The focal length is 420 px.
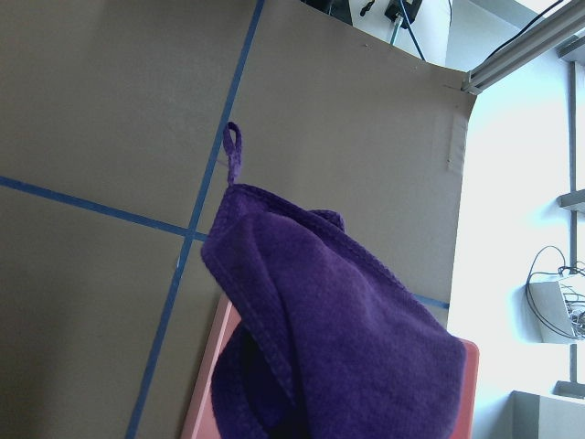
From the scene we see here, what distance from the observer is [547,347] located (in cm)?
182.3

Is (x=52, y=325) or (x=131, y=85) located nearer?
(x=52, y=325)

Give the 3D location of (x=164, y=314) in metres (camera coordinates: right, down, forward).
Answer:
(-0.152, 0.113, 0.499)

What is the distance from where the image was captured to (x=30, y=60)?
1.645ft

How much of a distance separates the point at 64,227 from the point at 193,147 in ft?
0.590

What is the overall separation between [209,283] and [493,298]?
1576 mm

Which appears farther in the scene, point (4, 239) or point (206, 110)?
point (206, 110)

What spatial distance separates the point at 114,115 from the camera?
52.4 centimetres

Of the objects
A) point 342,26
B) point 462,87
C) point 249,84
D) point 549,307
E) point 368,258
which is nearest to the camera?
point 368,258

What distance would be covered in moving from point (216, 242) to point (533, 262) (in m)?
2.040

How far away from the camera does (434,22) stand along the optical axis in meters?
0.826

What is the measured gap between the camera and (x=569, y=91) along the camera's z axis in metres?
2.231

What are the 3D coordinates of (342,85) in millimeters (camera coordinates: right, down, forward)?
(75, -205, 653)

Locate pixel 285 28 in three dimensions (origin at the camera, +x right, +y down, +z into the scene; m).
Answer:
(-0.012, -0.285, 0.636)

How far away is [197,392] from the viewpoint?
474 millimetres

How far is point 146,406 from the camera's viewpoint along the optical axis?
18.59 inches

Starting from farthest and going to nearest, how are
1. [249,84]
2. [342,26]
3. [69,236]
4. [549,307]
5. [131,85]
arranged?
1. [549,307]
2. [342,26]
3. [249,84]
4. [131,85]
5. [69,236]

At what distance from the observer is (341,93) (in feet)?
2.131

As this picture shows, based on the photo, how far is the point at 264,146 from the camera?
0.588 metres

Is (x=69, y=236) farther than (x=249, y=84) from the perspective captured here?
No

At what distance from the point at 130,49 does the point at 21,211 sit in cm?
24.3

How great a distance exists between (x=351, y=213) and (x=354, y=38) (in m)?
0.288

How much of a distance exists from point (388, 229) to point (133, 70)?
41.4 cm
